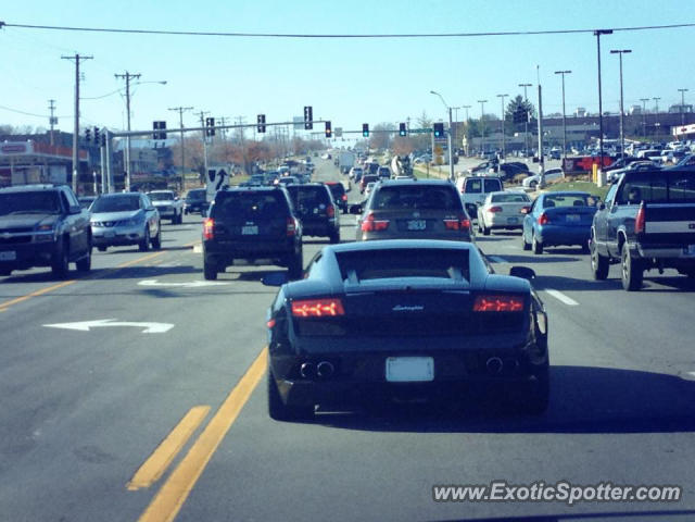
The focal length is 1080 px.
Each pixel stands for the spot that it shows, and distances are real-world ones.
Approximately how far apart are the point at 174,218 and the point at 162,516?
48429mm

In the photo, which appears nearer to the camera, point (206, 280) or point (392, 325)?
point (392, 325)

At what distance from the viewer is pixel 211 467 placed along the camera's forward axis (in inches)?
277

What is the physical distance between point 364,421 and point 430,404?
26.1 inches

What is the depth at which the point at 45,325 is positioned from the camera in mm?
15031

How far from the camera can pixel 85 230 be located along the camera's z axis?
81.2 ft

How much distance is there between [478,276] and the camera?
26.4ft

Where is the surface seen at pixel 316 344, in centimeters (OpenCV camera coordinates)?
(-22, 59, 764)

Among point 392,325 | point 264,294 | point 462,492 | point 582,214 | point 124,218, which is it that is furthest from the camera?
point 124,218

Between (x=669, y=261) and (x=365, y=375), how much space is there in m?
10.7

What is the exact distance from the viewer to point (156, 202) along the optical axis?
53.3m

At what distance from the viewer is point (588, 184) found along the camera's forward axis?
227 feet

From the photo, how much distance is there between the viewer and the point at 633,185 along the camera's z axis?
18.6 meters

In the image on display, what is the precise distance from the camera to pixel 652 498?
615cm

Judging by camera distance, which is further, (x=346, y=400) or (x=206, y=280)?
(x=206, y=280)

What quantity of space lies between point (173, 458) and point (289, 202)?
48.4 ft

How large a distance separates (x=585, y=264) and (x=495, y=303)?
16493 mm

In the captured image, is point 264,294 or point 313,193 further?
point 313,193

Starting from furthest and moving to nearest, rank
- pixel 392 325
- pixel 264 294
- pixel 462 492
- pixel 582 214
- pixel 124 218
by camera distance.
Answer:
pixel 124 218 > pixel 582 214 > pixel 264 294 > pixel 392 325 > pixel 462 492

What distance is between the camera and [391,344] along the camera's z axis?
756cm

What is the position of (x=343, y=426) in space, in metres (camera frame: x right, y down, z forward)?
(-0.03, 1.24, 8.08)

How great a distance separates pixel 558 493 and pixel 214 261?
15.4m

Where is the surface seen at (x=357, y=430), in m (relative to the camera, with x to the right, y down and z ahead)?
(0.08, 1.25, 7.96)
